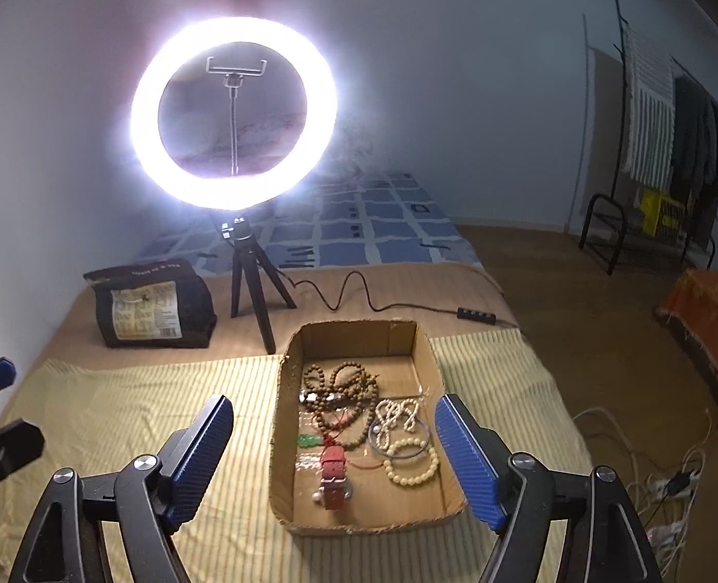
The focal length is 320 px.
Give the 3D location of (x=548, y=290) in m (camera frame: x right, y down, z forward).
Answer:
(0.822, -0.018, 1.193)

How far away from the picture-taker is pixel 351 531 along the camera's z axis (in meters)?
0.192

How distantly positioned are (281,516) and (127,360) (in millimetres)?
404

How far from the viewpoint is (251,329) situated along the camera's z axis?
1.658 feet

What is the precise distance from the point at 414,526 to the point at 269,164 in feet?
1.400

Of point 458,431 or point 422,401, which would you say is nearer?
point 458,431

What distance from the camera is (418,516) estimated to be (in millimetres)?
247

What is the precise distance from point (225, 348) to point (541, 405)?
47.8 cm

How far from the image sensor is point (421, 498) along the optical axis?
0.864 feet

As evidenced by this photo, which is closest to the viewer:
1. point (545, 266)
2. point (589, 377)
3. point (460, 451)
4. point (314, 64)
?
point (460, 451)

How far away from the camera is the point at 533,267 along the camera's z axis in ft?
4.430

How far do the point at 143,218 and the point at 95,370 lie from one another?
26.34 inches

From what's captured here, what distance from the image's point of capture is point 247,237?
0.420 meters

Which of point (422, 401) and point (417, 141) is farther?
point (417, 141)

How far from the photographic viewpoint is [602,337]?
93.3 centimetres

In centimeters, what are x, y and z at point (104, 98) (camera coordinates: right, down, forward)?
(-72.7, -59.9, 56.6)

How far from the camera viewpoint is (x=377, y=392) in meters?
0.375

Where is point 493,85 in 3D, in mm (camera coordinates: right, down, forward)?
(745, -1116, 1324)

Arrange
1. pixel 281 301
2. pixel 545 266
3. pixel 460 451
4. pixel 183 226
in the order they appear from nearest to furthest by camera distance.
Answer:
pixel 460 451
pixel 281 301
pixel 183 226
pixel 545 266

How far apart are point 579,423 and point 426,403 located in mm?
639

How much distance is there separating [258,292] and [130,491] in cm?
41.0

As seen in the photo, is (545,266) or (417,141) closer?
(545,266)

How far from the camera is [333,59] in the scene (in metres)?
1.262
